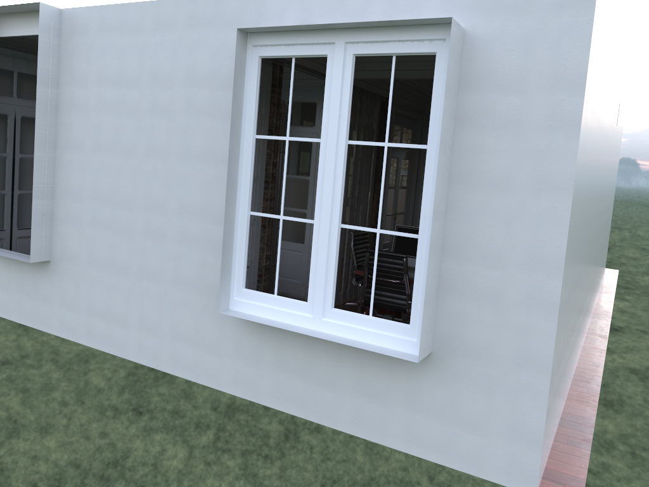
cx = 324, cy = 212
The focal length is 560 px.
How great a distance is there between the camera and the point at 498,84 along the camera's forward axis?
3.27m

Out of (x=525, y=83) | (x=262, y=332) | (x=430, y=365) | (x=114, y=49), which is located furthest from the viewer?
(x=114, y=49)

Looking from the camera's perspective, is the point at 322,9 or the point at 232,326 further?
the point at 232,326

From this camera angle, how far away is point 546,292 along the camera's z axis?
3.19 metres

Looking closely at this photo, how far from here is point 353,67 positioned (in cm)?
360

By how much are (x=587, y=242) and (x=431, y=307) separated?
225 cm

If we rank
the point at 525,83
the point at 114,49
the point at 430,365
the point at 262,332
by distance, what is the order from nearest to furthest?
the point at 525,83, the point at 430,365, the point at 262,332, the point at 114,49

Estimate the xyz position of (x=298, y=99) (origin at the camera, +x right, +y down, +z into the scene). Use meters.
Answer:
(-0.34, -1.45, 7.27)

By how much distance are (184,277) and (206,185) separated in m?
0.77

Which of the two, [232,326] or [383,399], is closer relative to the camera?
[383,399]

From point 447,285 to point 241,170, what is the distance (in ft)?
5.39

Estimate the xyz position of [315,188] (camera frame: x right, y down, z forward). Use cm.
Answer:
(-11, -30, 718)

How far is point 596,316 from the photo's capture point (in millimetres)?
7795

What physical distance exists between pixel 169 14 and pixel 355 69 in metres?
2.33

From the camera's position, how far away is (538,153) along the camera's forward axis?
125 inches

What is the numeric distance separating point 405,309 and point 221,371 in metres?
1.91

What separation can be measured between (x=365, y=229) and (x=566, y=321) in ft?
5.01

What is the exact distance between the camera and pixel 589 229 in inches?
190

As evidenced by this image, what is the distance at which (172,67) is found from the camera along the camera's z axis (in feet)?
14.7

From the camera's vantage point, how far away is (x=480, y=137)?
3.33 m

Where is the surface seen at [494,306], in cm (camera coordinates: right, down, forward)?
(101, 56, 333)

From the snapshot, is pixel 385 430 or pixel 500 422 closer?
pixel 500 422

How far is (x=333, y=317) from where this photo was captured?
146 inches
